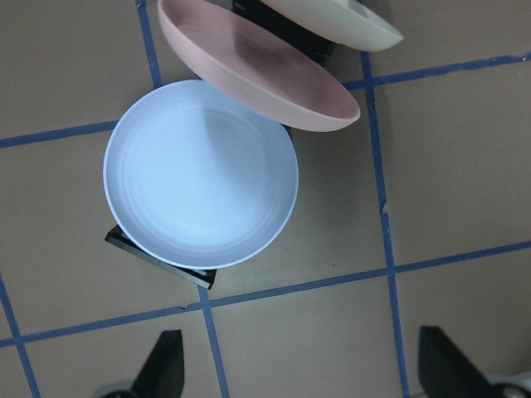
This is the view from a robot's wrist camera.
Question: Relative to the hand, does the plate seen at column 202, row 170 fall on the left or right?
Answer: Left.

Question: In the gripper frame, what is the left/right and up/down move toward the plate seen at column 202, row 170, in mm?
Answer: 89 mm left and 60 mm up.

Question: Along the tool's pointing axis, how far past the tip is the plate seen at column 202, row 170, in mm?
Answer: Approx. 285 mm.

